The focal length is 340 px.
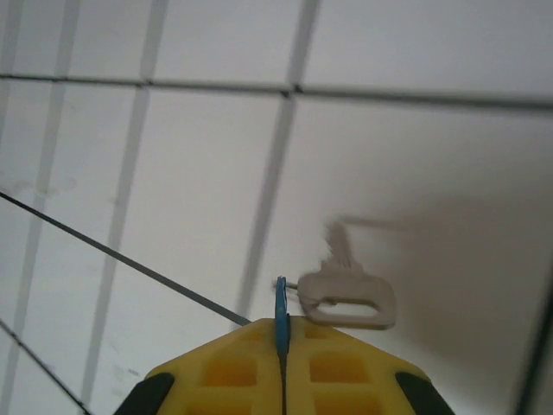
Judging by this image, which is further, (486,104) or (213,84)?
(213,84)

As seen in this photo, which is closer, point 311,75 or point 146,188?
point 311,75

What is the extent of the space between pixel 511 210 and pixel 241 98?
0.113m

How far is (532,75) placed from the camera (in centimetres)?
9.8

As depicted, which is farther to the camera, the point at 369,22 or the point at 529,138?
the point at 369,22

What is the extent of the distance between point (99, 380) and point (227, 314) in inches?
4.34

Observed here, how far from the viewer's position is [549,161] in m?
0.095

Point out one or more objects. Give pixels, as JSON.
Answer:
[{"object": "blue key", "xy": [281, 303]}]

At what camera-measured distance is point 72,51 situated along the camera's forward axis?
0.782 feet

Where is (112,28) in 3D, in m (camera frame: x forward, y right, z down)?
(0.213, -0.103, -0.115)

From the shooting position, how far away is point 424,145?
11.2 cm

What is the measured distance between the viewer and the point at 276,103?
0.474 feet

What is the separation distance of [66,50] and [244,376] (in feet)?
0.882

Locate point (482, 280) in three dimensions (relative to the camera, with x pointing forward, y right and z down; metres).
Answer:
(0.102, 0.062, 0.021)

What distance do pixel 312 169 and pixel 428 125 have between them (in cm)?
4.4

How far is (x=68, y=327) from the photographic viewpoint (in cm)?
22.2

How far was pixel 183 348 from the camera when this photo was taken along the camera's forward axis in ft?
0.544

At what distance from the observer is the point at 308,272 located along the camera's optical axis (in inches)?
5.22
